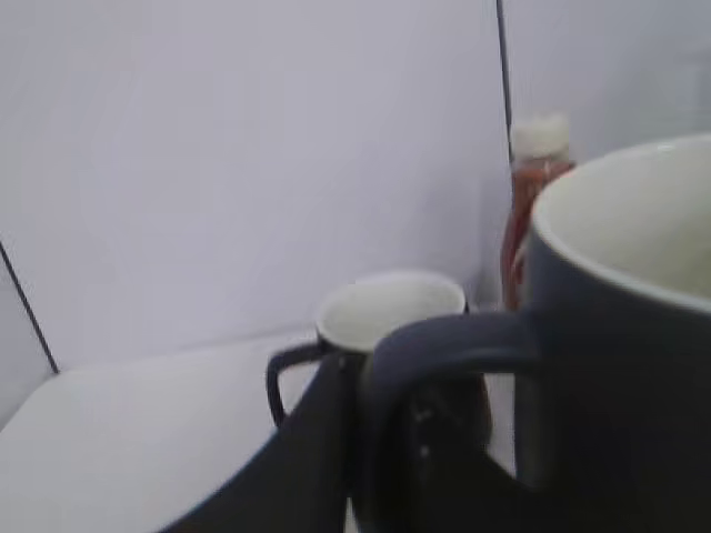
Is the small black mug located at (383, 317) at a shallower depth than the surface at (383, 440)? no
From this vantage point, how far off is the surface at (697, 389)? about 0.069 metres
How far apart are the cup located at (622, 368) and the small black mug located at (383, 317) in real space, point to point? about 0.248 metres
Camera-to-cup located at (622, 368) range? about 0.077 metres
